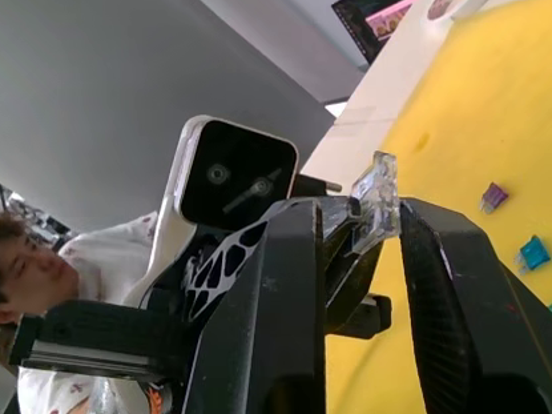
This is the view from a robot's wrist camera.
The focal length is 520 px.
### Is the separation between pixel (535,313) and the camera under 150 millimeters?
yes

### Is the separation between pixel (149,377) and the camera under 70 millimeters?
no

### Is the separation between pixel (539,0) and the camera under 200 millimeters?
no

### Is the separation between pixel (385,119) and the camera under 300 millimeters?
no

### Is the separation between pixel (156,292) and the camera under 80 millimeters?
no

### Is the separation between pixel (512,17) and the camera under 1000 millimeters?
yes

